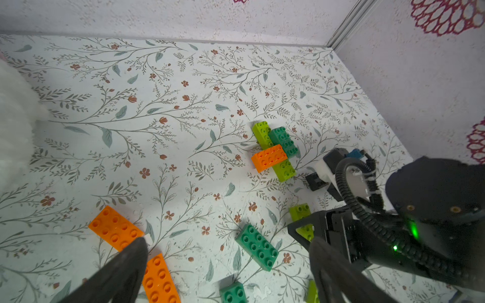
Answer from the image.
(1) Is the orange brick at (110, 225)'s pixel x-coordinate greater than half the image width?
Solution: No
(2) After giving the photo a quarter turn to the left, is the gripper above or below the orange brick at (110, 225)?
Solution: Above
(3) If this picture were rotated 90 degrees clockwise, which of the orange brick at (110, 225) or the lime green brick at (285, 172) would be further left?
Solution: The orange brick
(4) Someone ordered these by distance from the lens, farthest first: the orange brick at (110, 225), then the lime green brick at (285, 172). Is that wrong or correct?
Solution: Wrong
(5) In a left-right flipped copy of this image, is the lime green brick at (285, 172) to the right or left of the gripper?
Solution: Left
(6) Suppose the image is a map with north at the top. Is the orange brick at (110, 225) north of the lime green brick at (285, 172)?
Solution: No
